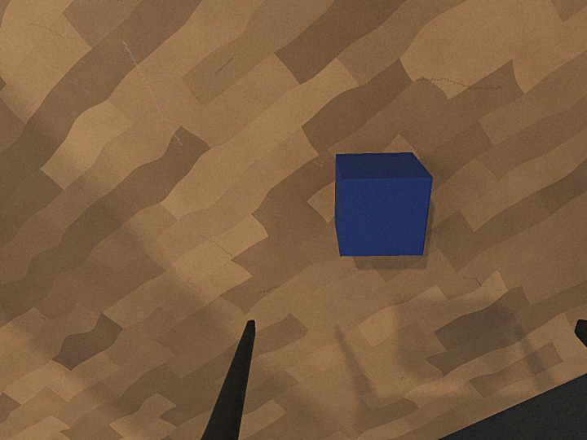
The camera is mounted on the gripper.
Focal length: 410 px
**what is distance of the cube near (381, 204) to the camera
[centimeters] Return JSON.**
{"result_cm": 15.5}

**what's the real distance the cube near (381, 204) to the spot at (395, 200)
[centimeters] Return JSON.**
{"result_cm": 0.6}

**Distance from camera to the spot at (395, 200): does it exceed 25 cm? Return JSON.**
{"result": false}

**Is the spot at (277, 217) set back farther from the camera than the spot at (18, 322)? Return JSON.**
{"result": false}

**Depth of the spot at (412, 50) from the viewer in centimeters? Return JSON.**
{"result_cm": 16.2}

**distance camera the spot at (375, 41)
[centimeters] Return JSON.**
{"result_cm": 16.1}

**The spot at (132, 72) is less than 9 cm from camera, true? Return JSON.**
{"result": false}

**Let me know whether the spot at (412, 292) is farther from the camera than 40 cm. Return JSON.**
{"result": false}

